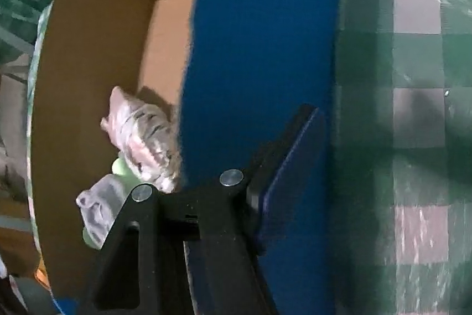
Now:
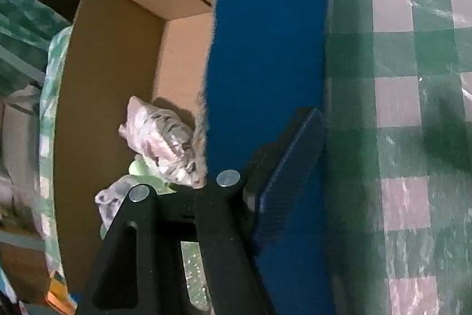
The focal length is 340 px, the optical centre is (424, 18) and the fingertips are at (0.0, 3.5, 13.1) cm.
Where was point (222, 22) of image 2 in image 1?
[207, 9]
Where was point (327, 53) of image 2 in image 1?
[338, 51]
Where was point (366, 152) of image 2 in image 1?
[376, 157]
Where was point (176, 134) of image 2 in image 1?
[160, 138]
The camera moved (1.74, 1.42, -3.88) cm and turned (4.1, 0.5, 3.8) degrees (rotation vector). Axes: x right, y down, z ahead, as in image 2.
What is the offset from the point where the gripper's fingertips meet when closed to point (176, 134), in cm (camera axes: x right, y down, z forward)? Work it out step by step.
Match in image 1: (160, 138)
Lens distortion: too large to triangulate
Estimated depth: about 19.4 cm
Right of the camera: about -18.5 cm
Down from the camera: about 8.7 cm
Offset = (right, down, depth) - fingertips = (-18.5, 8.7, 19.4) - (0.0, 3.5, 13.1) = (-18.5, 5.2, 6.3) cm
Between the fingers? no
